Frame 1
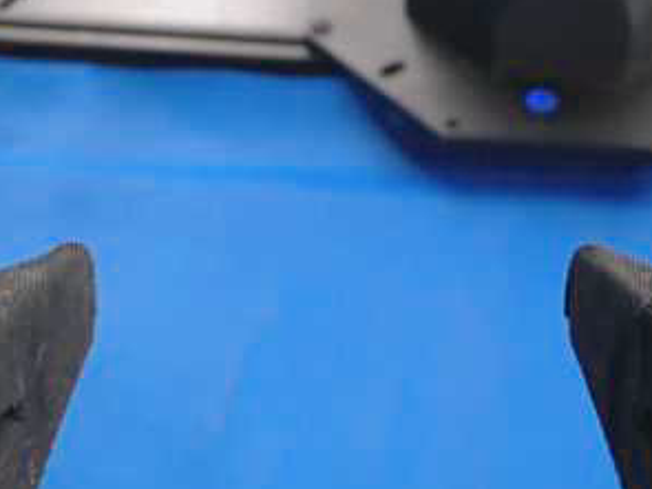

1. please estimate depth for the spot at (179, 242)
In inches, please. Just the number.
20.1
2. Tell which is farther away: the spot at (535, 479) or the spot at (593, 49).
spot at (593, 49)
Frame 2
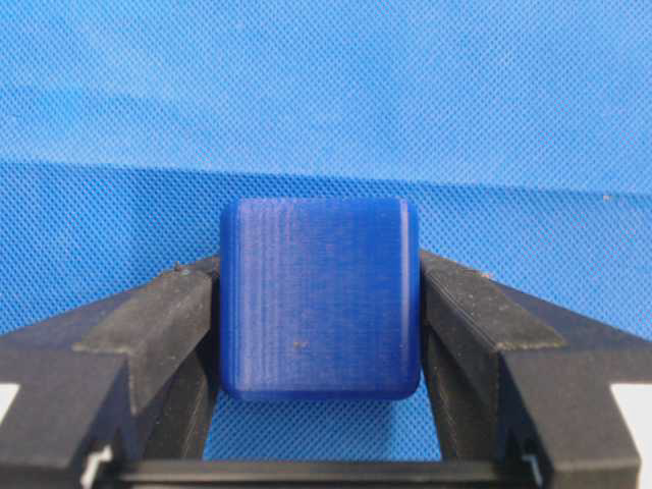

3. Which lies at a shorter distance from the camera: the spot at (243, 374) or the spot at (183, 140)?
spot at (243, 374)
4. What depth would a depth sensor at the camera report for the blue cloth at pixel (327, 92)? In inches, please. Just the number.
6.9
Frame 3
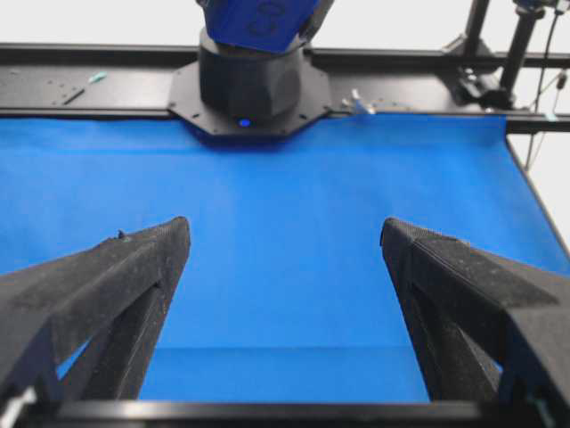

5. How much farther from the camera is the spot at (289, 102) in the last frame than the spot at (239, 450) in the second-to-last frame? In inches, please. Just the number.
20.3
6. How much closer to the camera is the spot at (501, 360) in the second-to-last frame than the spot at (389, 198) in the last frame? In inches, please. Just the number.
20.3
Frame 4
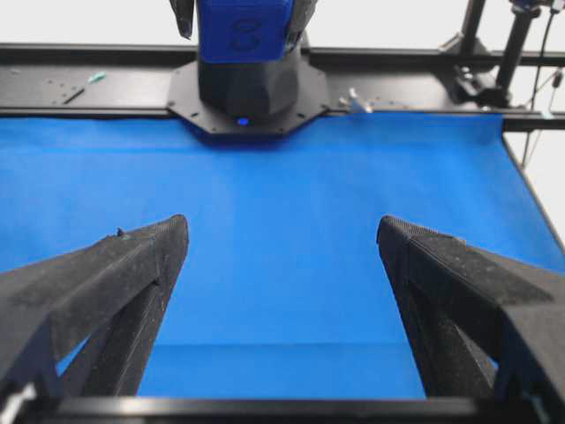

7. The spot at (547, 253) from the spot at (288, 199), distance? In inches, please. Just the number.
10.5
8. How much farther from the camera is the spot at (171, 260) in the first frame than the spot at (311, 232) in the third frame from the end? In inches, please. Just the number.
14.6
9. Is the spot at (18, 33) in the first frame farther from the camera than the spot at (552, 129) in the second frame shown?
Yes.
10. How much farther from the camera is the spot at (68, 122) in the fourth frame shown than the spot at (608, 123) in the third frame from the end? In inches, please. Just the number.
19.9
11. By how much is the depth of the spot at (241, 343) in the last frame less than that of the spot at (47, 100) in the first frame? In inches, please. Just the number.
3.6
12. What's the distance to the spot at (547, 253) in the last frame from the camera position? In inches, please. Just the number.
21.8
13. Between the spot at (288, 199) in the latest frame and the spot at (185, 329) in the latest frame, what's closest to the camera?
spot at (185, 329) in the latest frame
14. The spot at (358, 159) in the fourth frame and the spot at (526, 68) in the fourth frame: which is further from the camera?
spot at (526, 68) in the fourth frame
